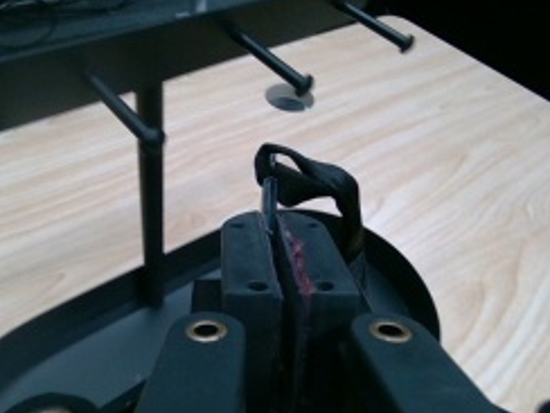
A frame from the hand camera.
Prompt: Between the thin post at (152, 197) and the spot at (395, 280), what's the distance in cm? Roughly is fine. Don't use digits.
Response: Nineteen centimetres.

Prompt: From the camera's point of view, how much farther is the spot at (542, 292) than the spot at (5, 301) in cm? Roughly is fine. Don't use digits.
Response: Eight centimetres.

Prompt: How far back from the lens is the spot at (395, 280) in cm? Roughly is fine. Don't use digits.
Response: Thirty-five centimetres.

Prompt: Which lies at the greater depth: the spot at (28, 73) or the thin post at (152, 197)?
Response: The thin post at (152, 197).

Prompt: The spot at (104, 267) and the spot at (481, 138): which is further from the camera?
Response: The spot at (481, 138).

Prompt: Let me know the depth of the spot at (102, 355). (in cm) Roughly is fine. Don't use digits.
Response: Twenty-eight centimetres.

